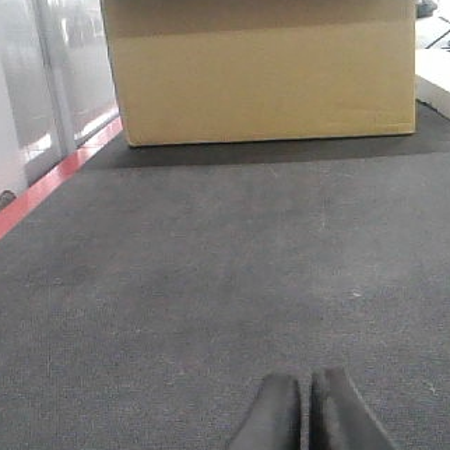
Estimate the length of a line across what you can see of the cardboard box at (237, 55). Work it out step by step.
Actual size ~ 45.6 cm
Edges: (111, 61), (414, 47)
Size in pixels = sqrt((414 - 111)**2 + (61 - 47)**2) = 303 px
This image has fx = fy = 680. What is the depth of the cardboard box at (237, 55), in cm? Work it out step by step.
Depth = focal length * actual size / size in pixels = 680 * 45.6 / 303 = 102.3 cm
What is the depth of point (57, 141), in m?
1.133
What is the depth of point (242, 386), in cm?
45.4
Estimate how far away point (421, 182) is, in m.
0.836
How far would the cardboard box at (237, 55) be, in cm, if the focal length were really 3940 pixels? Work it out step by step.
Depth = focal length * actual size / size in pixels = 3940 * 45.6 / 303 = 593.0 cm
